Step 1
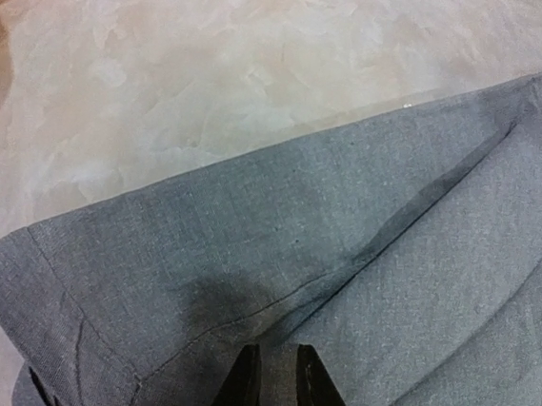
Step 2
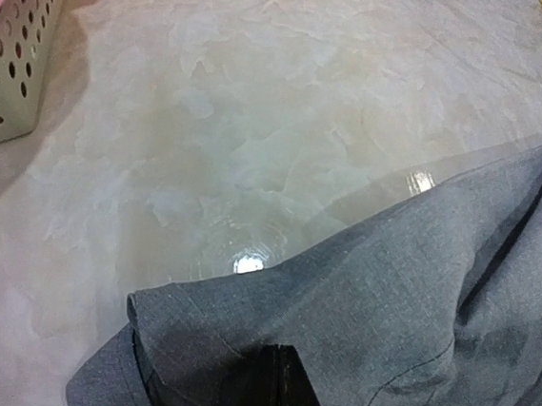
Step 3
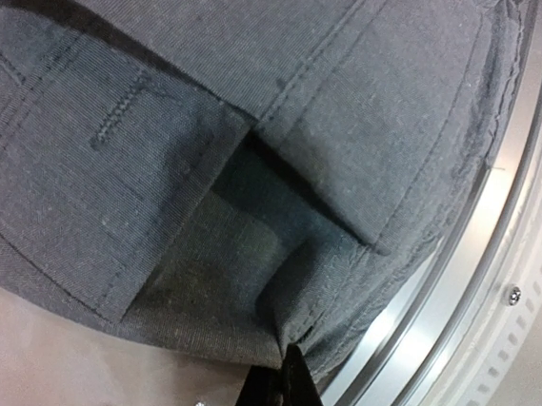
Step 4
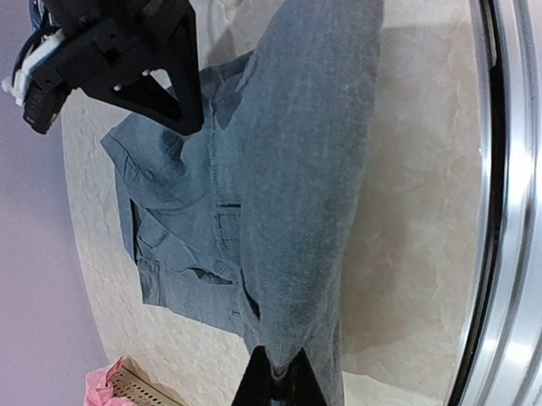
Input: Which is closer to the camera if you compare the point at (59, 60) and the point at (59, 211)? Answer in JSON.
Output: {"answer": "point at (59, 60)"}
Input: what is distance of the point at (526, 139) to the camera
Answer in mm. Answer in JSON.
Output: {"answer_mm": 144}
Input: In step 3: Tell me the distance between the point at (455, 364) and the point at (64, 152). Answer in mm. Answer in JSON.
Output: {"answer_mm": 174}
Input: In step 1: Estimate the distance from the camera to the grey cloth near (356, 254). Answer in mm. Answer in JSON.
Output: {"answer_mm": 121}
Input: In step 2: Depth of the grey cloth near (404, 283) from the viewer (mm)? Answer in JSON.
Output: {"answer_mm": 108}
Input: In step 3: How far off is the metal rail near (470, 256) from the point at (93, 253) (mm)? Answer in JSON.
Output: {"answer_mm": 138}
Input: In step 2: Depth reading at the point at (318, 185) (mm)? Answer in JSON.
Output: {"answer_mm": 155}
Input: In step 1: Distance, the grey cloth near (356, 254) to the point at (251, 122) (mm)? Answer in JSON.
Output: {"answer_mm": 76}
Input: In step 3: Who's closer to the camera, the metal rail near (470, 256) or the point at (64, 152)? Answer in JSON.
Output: {"answer": "point at (64, 152)"}
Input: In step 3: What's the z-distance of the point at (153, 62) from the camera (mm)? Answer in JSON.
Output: {"answer_mm": 75}
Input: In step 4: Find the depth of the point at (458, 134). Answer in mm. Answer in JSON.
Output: {"answer_mm": 170}
